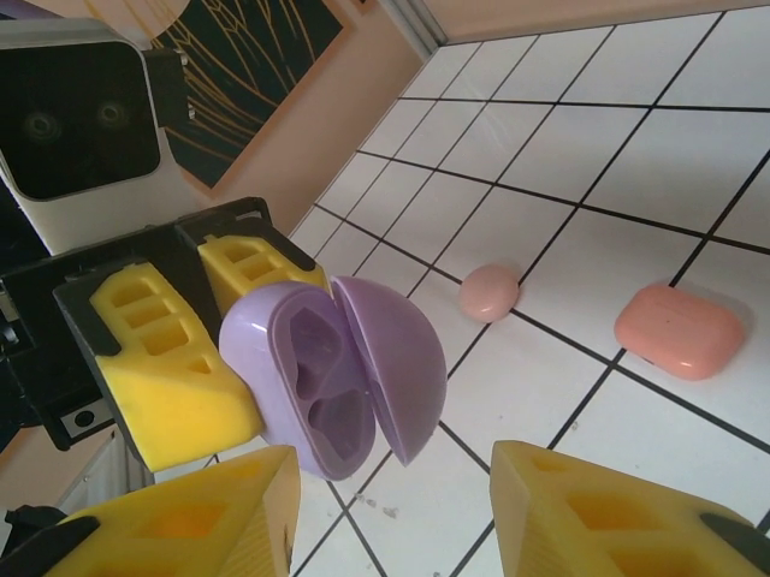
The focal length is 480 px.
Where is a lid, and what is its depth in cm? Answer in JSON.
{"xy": [397, 341], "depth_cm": 9.9}
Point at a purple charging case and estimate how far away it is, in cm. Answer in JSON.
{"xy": [327, 363], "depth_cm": 10.6}
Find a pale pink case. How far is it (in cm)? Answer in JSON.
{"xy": [680, 331], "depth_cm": 25.6}
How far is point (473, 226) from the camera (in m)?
0.44
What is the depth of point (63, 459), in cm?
72.1
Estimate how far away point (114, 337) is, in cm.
11.5
